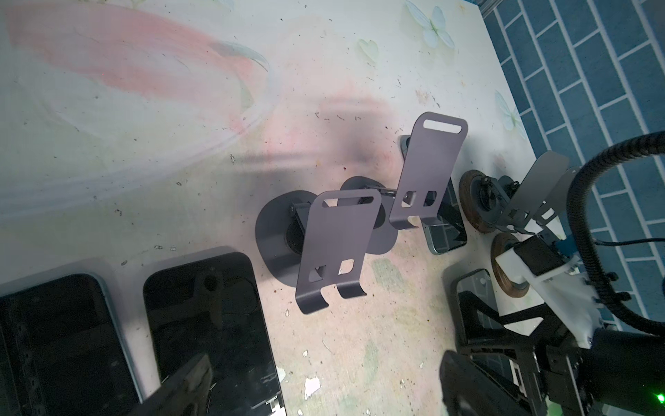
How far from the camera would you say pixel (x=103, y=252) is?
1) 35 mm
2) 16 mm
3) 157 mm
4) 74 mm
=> 3
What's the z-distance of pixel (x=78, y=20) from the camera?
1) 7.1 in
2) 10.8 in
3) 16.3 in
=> 1
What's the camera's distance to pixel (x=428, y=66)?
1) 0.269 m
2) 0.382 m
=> 2
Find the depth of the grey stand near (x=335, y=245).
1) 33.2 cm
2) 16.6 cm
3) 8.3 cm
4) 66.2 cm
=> 2
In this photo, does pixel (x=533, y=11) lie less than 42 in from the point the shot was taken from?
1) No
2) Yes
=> 2
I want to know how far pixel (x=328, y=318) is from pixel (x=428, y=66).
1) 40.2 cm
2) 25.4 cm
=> 1
